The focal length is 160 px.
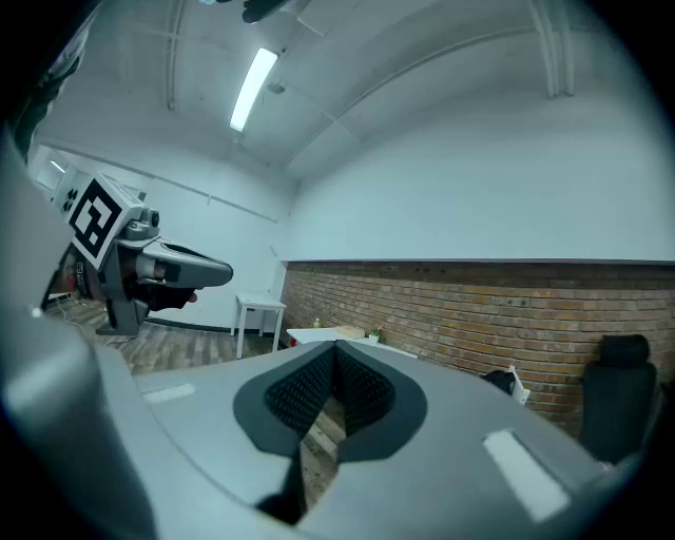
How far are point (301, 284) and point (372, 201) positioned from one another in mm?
1523

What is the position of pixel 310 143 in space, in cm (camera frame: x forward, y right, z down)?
(206.0, -40.0, -185.2)

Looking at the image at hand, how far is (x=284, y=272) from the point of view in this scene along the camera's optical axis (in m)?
2.828

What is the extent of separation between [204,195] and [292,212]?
158.1cm

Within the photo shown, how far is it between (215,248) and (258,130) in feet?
6.585

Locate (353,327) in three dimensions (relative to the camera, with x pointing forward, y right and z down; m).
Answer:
(1.461, 0.161, 0.592)

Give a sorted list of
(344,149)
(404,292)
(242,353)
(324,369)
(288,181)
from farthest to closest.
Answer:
(288,181), (344,149), (242,353), (404,292), (324,369)

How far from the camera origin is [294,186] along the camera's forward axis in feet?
9.991

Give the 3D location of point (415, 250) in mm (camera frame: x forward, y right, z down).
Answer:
(1060, 553, -108)

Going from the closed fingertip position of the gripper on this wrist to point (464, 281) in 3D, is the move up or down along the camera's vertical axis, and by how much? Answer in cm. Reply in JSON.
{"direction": "down", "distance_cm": 4.8}

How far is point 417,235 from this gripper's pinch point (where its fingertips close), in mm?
1156

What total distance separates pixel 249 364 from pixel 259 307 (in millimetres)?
2090

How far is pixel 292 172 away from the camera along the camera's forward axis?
2.806 meters

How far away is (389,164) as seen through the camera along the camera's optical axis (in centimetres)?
140.0

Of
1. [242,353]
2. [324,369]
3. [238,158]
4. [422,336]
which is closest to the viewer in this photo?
[324,369]

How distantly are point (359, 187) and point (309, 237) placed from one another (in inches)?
37.60

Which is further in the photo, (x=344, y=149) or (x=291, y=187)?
(x=291, y=187)

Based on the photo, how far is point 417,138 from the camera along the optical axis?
3.930ft

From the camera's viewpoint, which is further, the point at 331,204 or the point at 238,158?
the point at 238,158

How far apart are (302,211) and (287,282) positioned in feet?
4.069

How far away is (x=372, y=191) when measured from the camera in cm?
149.2

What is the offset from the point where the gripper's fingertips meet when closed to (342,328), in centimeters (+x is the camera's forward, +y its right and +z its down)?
(129.9, 5.5, 52.5)

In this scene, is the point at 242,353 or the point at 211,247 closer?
the point at 242,353

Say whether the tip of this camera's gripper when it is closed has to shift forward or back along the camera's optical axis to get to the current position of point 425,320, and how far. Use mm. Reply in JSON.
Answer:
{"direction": "forward", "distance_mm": 909}

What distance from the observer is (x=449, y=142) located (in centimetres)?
95.2

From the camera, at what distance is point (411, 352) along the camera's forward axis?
101.6 centimetres

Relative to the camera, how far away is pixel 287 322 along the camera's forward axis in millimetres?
2393
